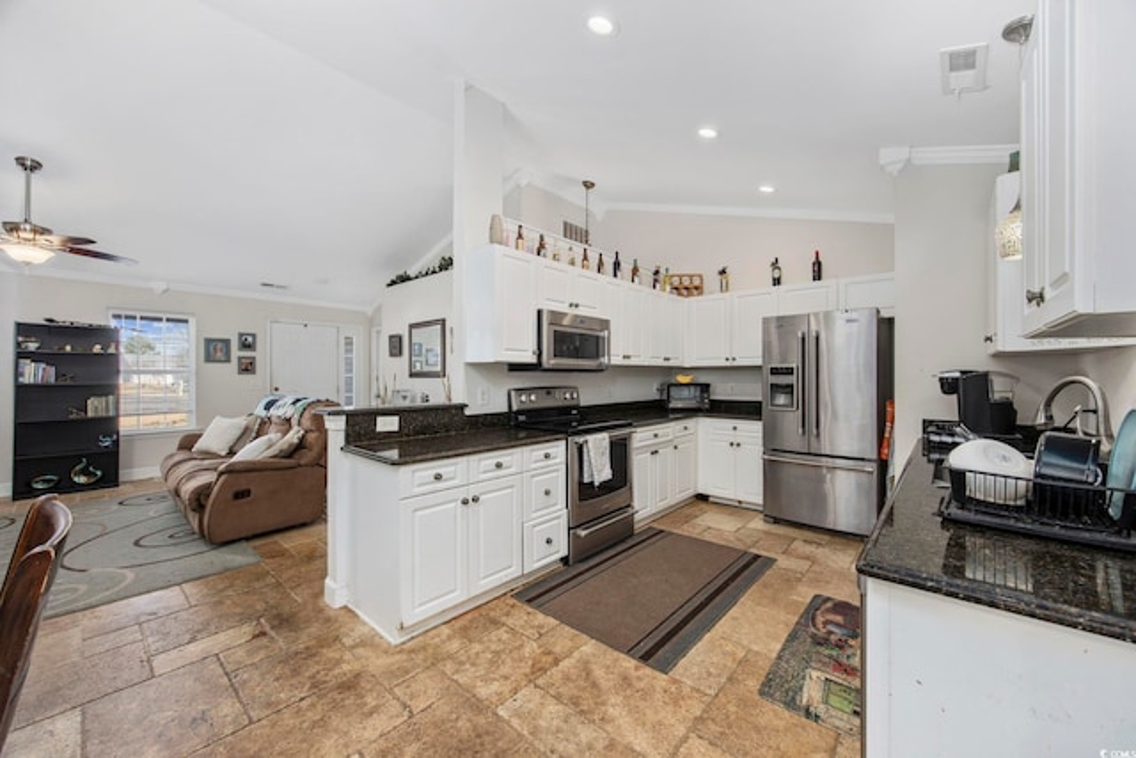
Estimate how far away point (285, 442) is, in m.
4.004
